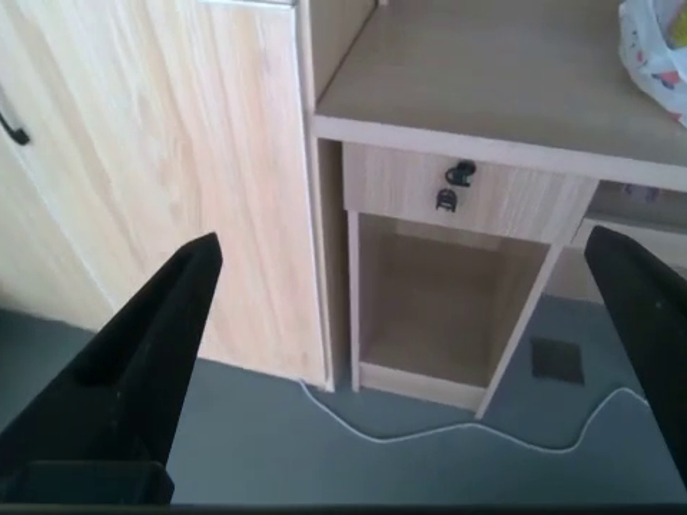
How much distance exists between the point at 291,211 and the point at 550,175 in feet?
1.054

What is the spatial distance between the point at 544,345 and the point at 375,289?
1.493 ft

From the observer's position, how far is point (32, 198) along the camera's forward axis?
29.08 inches

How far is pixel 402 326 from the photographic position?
0.988 metres

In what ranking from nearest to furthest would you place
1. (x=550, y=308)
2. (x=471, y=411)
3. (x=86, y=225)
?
(x=86, y=225)
(x=471, y=411)
(x=550, y=308)

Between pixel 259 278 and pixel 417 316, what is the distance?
1.309ft

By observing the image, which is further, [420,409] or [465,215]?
[420,409]

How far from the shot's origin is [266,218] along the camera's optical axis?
2.127 feet

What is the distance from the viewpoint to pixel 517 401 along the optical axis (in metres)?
1.008

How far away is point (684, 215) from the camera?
1.778ft

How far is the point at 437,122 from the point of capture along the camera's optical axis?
20.08 inches

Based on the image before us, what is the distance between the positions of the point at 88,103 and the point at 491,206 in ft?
1.662

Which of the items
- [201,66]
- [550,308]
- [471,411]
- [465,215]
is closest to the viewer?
[201,66]

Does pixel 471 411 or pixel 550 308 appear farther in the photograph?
pixel 550 308

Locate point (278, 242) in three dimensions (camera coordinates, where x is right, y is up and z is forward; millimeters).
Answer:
(-94, 21, 676)

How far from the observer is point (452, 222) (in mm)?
592

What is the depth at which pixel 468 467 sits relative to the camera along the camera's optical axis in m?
0.928

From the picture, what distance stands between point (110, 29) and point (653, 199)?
640 millimetres

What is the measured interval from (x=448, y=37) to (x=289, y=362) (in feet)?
2.068

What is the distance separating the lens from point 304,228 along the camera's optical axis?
64.6cm

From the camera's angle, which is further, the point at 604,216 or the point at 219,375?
the point at 219,375

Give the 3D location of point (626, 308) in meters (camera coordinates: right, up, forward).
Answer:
(0.067, -0.012, 0.109)

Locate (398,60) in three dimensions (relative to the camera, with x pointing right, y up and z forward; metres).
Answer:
(0.070, 0.251, 0.599)
